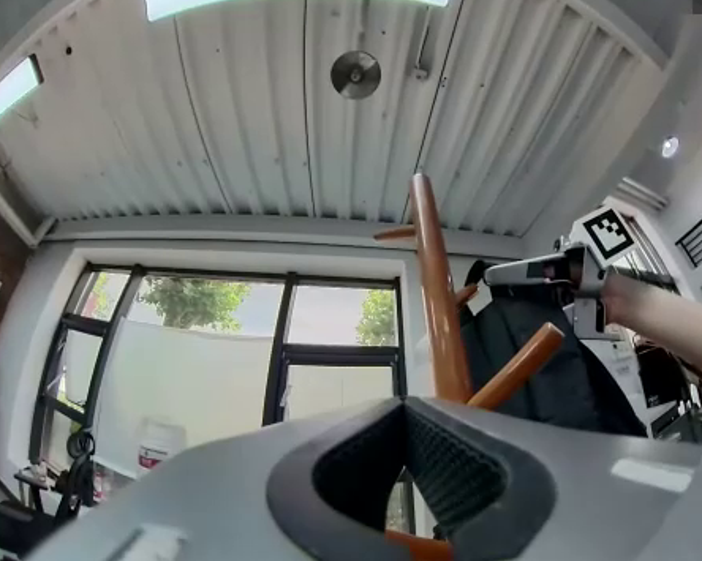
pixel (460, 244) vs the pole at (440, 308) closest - The pole at (440, 308).
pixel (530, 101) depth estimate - 1.00 m.
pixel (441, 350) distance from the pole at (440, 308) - 0.04 m.
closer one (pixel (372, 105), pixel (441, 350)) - Pixel (441, 350).
